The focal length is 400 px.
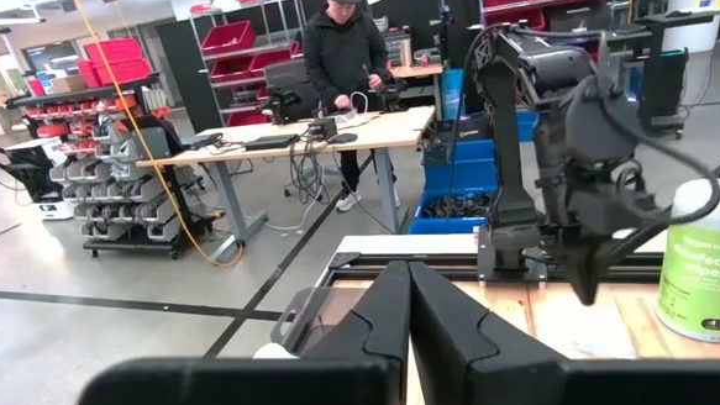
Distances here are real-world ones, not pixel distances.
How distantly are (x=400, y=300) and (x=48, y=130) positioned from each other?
12.969ft

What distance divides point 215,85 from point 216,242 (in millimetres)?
2812

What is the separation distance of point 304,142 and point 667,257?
1.930 m

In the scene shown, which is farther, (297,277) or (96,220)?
(96,220)

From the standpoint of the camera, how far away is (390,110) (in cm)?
266.2

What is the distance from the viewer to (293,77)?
328.0 cm

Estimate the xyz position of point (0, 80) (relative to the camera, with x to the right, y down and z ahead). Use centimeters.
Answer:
(-412.1, -139.4, 472.6)

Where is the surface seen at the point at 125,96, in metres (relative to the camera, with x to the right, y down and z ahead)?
(-1.512, -0.681, 2.629)

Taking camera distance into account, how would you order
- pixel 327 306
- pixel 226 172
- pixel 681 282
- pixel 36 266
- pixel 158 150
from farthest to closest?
pixel 36 266 → pixel 226 172 → pixel 158 150 → pixel 327 306 → pixel 681 282

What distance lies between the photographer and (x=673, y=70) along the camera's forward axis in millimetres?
3315

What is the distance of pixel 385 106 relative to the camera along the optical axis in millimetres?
2633

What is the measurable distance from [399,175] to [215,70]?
3.077 m

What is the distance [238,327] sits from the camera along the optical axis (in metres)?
2.145

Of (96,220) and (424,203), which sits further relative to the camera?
(96,220)

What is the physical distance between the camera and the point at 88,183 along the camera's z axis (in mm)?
3004

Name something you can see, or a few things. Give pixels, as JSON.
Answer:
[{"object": "person", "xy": [351, 62]}]

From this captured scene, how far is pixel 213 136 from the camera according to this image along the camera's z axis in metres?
2.771

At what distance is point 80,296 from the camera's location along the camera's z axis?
8.984ft
